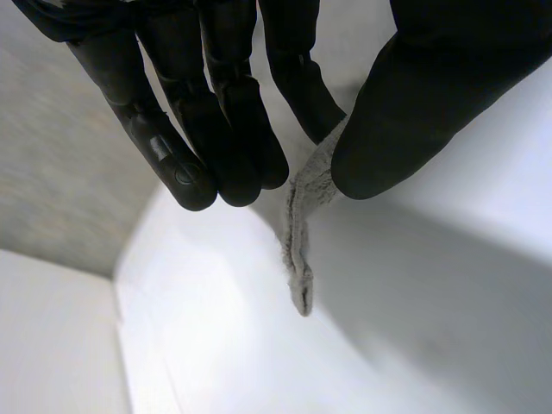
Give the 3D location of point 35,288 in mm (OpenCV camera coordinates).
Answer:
(-371, 121, 517)

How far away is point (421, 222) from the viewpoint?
0.672 ft

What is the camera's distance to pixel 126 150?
0.61 m

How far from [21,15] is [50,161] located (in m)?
0.21

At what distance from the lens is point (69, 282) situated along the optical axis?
574mm

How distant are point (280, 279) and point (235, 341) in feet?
0.24

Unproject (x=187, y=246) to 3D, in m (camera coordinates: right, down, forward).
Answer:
(-0.118, 0.048, 0.449)

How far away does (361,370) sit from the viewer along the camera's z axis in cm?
19.7

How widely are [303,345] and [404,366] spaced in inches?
3.02

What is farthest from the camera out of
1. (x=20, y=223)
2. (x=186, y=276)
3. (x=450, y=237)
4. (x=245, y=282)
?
(x=20, y=223)

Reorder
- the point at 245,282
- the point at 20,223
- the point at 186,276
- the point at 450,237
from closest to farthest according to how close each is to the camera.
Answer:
1. the point at 450,237
2. the point at 245,282
3. the point at 186,276
4. the point at 20,223

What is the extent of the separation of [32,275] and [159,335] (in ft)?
0.94

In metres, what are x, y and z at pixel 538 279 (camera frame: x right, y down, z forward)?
(0.120, 0.032, 0.154)

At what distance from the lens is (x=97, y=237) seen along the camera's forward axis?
2.076ft

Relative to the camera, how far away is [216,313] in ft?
1.10

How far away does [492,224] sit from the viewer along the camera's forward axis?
0.578 feet

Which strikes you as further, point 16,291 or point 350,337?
point 16,291

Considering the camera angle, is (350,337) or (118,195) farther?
(118,195)

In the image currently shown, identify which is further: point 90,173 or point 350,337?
point 90,173

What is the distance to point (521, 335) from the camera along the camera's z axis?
0.15m

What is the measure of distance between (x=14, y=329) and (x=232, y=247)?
316 millimetres

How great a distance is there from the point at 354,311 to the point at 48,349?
0.41 m

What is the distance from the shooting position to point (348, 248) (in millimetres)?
239
